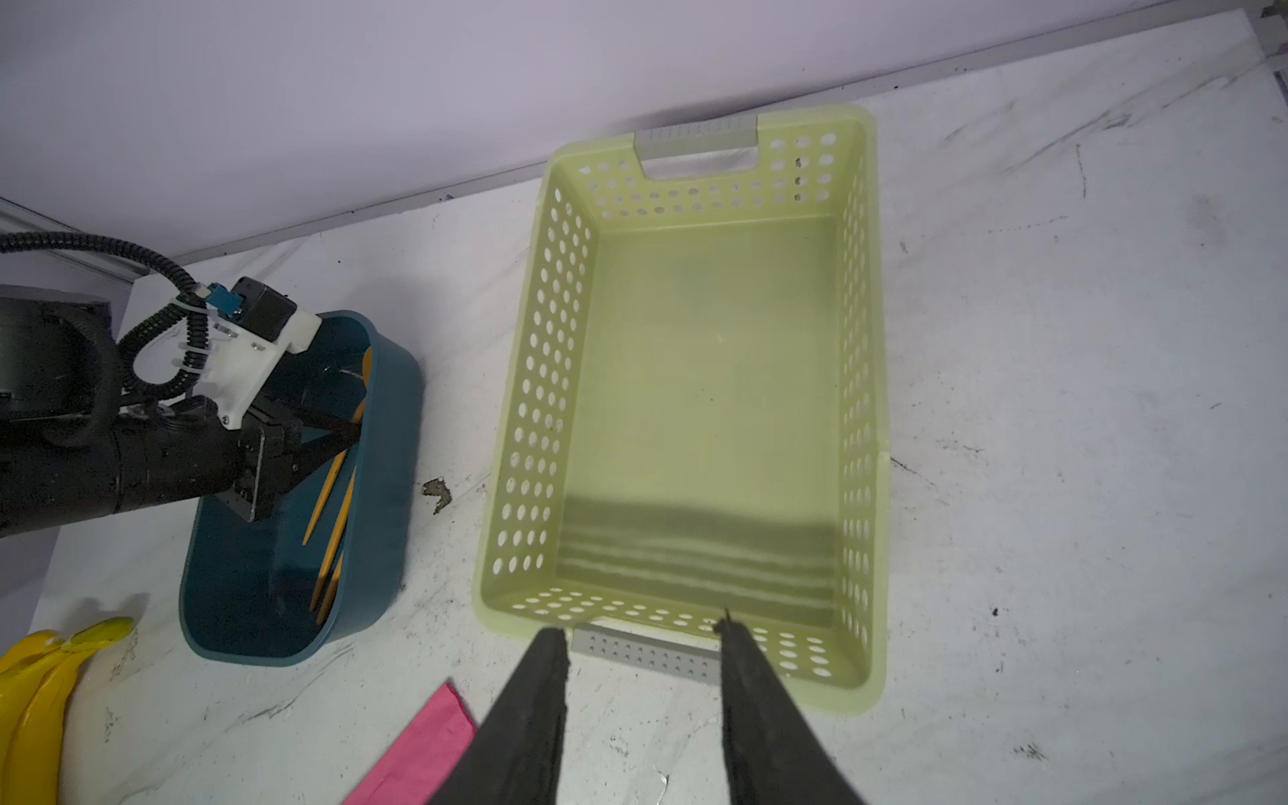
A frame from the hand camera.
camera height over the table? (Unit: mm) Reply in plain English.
The camera is at 319 mm.
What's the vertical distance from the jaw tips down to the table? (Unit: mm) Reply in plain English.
I'd estimate 219 mm.
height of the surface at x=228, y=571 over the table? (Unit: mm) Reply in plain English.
Its height is 39 mm.
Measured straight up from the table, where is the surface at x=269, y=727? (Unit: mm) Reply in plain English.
Its height is 0 mm.
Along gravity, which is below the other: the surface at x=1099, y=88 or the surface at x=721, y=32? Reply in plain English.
The surface at x=1099, y=88 is lower.
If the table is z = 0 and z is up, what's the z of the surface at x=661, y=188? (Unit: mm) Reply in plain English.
It's 45 mm up.
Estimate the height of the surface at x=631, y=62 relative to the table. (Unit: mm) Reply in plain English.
Its height is 50 mm.
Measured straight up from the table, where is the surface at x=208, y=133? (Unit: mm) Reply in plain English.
Its height is 101 mm.
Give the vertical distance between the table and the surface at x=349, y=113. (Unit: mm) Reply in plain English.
Its height is 80 mm.
